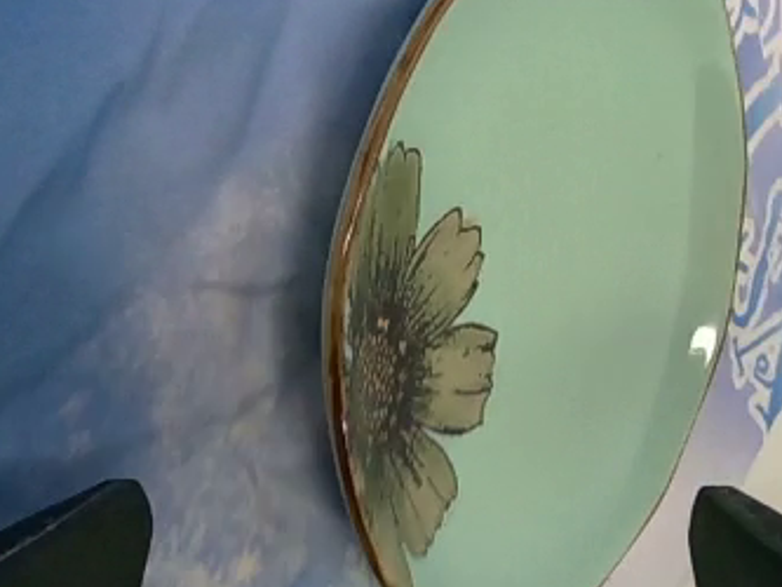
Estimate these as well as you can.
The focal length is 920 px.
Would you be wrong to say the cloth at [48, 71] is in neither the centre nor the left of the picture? yes
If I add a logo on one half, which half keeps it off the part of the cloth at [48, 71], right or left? right
